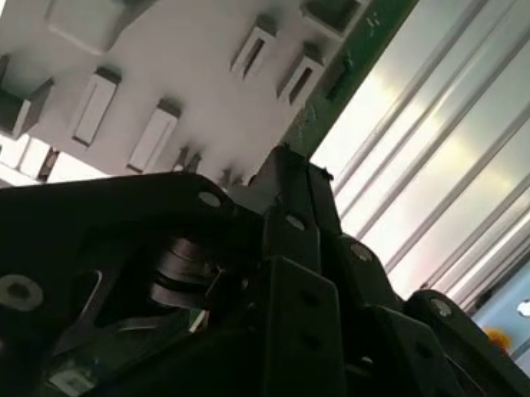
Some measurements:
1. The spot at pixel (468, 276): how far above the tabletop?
0.000m
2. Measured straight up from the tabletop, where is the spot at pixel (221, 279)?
0.296m
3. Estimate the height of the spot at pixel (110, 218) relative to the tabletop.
0.309m
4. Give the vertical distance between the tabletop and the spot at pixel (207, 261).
0.297m
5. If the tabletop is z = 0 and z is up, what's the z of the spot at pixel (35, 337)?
0.339m
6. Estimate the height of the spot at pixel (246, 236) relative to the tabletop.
0.290m
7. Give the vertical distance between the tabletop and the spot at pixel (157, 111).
0.019m
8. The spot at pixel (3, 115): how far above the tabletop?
0.032m
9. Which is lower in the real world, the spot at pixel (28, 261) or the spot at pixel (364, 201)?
the spot at pixel (364, 201)
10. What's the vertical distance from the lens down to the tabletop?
0.391m
